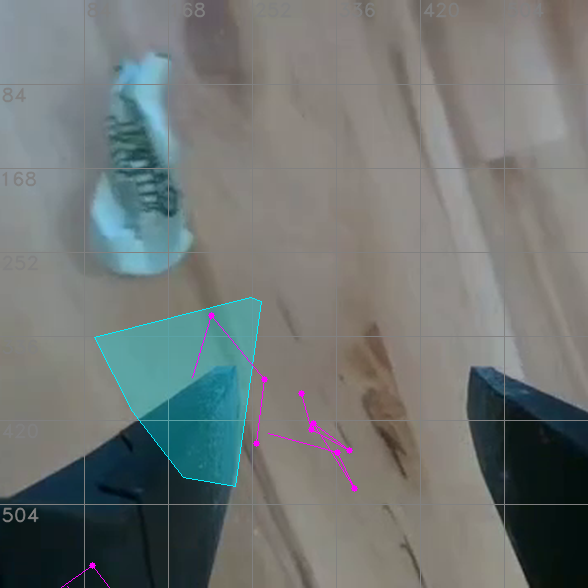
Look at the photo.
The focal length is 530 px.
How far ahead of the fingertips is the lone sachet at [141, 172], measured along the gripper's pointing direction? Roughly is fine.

5 centimeters

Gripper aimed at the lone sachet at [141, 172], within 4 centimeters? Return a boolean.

false

